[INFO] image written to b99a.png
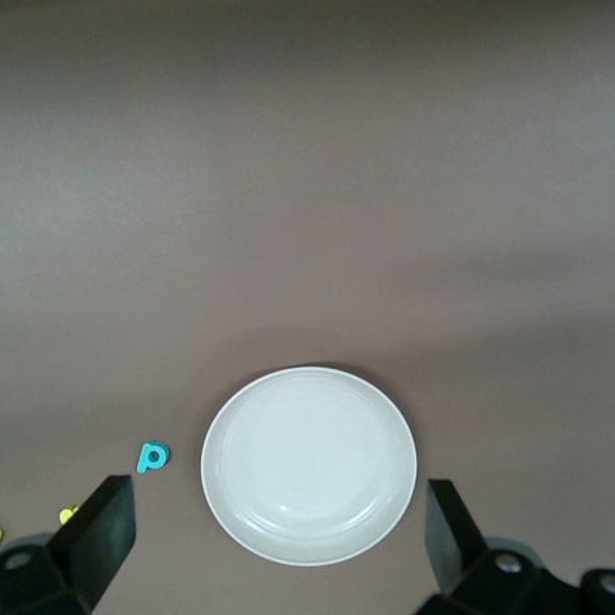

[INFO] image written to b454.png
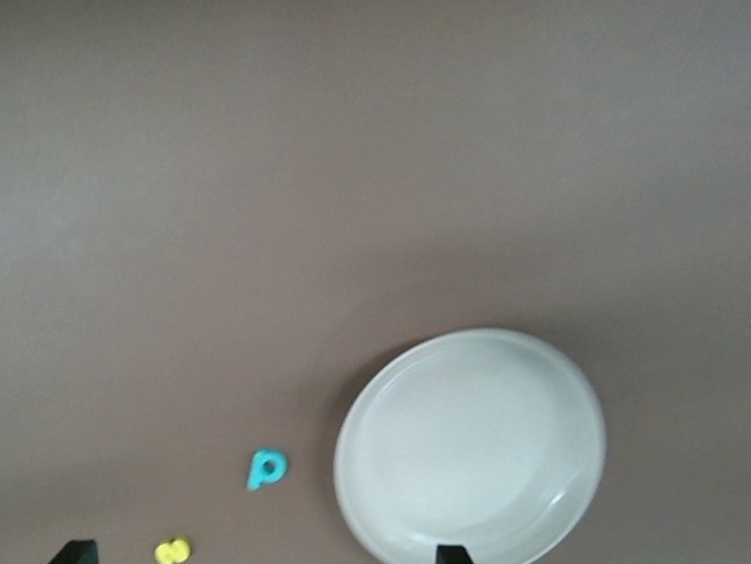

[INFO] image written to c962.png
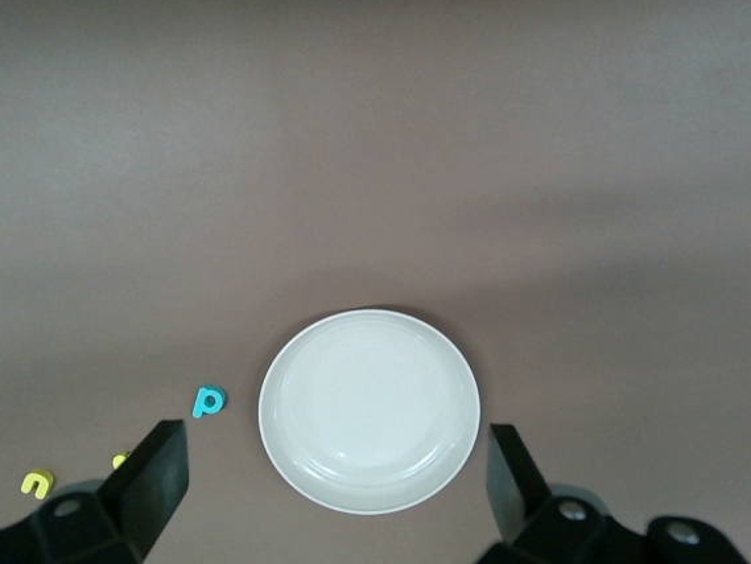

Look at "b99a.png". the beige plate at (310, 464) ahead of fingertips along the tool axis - 12 inches
